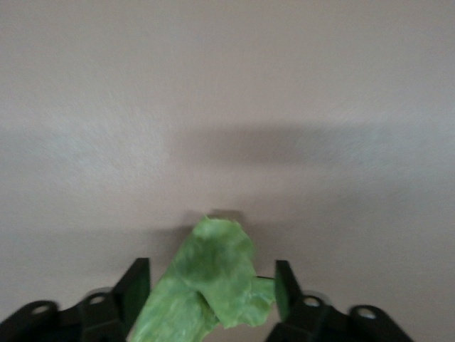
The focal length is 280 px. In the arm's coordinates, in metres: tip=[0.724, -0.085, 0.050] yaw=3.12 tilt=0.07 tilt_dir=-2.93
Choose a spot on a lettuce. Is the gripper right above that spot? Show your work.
Lettuce: at (213, 278)
Where the gripper would land: (212, 267)
Error right in the picture ≈ 0.000 m
Error up in the picture ≈ -0.007 m
Picture right, in the arm's axes = (cos(yaw), sin(yaw)) = (cos(3.12), sin(3.12)) = (-1.000, 0.022)
Picture up, in the arm's axes = (-sin(yaw), cos(yaw)) = (-0.022, -1.000)
Move = error right × picture right + error up × picture up = 0.000 × (-1.000, 0.022) + (-0.007) × (-0.022, -1.000) = (0.000, 0.007) m
Goal = tip + move = (0.724, -0.085) + (0.000, 0.007) = (0.724, -0.078) m
Length of the move = √(0.000² + 0.007²) = 0.007 m
Lined up (within 0.02 m)? 0.007 < 0.02, so yes
